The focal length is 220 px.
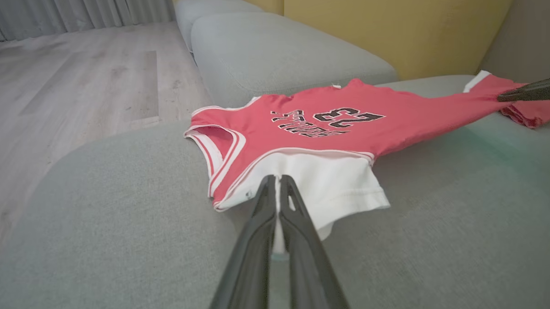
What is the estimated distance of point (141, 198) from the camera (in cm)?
26.1

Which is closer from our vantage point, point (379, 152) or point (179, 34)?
point (379, 152)

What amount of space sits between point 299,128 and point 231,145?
0.330 ft

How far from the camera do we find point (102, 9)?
2.61 metres

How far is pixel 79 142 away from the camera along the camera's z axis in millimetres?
952

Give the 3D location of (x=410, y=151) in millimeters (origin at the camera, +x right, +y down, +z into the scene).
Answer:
(196, -5, 318)

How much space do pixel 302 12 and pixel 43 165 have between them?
142.3 cm

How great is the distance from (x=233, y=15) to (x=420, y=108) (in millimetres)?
1233

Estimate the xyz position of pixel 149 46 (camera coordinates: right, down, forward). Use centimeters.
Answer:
(-113.8, -98.1, 206.4)

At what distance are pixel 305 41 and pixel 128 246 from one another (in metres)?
0.85

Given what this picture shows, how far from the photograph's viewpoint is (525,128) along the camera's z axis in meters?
0.38

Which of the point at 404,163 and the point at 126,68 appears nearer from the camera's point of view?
the point at 404,163

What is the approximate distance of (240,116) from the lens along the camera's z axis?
380 millimetres

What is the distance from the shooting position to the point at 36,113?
114.4 centimetres

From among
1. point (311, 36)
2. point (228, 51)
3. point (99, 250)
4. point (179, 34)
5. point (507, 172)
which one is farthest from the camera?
point (179, 34)

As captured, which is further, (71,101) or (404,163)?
(71,101)

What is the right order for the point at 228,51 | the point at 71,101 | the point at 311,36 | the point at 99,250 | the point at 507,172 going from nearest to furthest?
1. the point at 99,250
2. the point at 507,172
3. the point at 228,51
4. the point at 311,36
5. the point at 71,101

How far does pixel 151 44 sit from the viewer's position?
211.1cm

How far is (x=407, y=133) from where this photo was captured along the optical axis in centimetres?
26.9

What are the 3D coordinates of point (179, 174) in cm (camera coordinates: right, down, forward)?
(-12.3, 2.6, 29.0)

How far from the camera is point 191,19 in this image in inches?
57.41

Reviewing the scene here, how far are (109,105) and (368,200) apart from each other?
145.0 centimetres

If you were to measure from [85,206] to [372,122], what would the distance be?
15.06 inches
